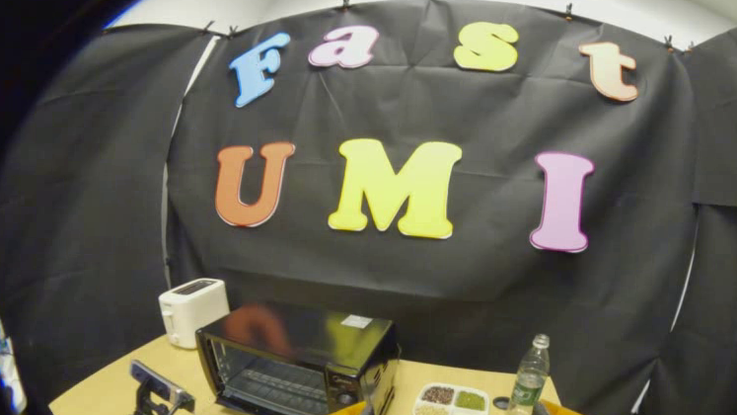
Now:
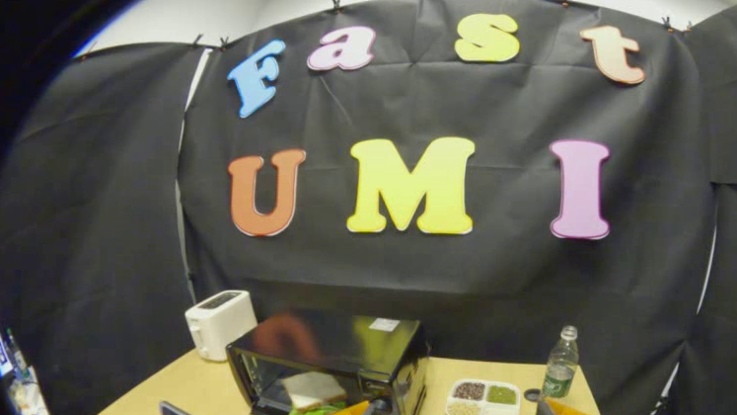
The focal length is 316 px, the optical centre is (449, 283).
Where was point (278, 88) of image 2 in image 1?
[277, 81]
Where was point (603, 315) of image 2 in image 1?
[576, 328]
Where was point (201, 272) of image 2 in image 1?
[179, 258]
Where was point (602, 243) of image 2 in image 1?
[579, 256]
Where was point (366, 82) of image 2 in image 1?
[363, 82]
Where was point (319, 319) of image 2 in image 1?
[291, 312]
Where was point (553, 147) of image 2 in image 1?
[539, 159]
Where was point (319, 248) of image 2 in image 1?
[298, 242]
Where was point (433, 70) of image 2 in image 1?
[430, 75]
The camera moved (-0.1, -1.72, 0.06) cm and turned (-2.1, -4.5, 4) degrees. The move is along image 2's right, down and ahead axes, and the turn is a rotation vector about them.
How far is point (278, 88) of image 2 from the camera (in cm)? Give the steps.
In image 1: (277, 81)
Lens distortion: too large to triangulate
Estimated depth ~ 68.2 cm
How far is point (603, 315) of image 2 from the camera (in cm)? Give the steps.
In image 1: (576, 328)
Lens distortion: too large to triangulate
Estimated depth ~ 81.4 cm
